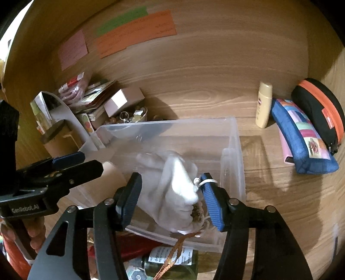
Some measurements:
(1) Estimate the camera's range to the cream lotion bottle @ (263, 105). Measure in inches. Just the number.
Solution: 8.4
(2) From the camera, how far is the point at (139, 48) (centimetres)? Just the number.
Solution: 23.7
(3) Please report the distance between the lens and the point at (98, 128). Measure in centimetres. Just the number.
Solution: 24.8
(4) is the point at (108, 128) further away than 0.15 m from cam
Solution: Yes
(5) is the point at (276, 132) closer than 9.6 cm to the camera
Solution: No
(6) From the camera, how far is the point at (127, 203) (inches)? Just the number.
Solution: 3.0
